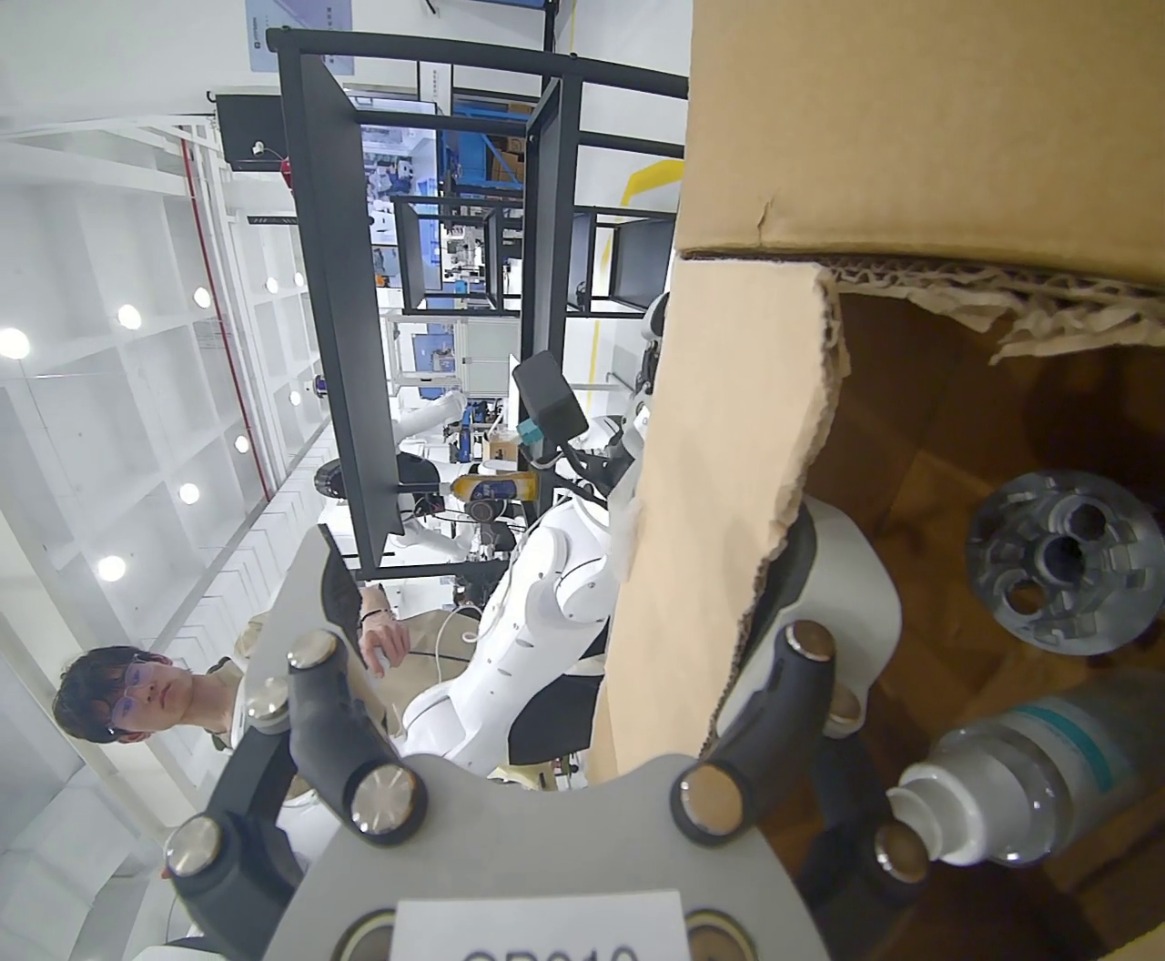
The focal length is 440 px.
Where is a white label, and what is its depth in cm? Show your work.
Location: (604, 925)
Edges: (394, 925), (684, 925)
Apparent size = 684 - 394 = 290 px
True size ≈ 3.6 cm
Distance = focal length · true size / apparent size = 440 · 3.6 / 290 = 5.5 cm
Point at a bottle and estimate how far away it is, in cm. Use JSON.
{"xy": [1008, 789], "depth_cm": 10.9}
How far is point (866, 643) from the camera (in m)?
0.076
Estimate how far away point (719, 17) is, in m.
0.123
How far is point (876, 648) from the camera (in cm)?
7.6
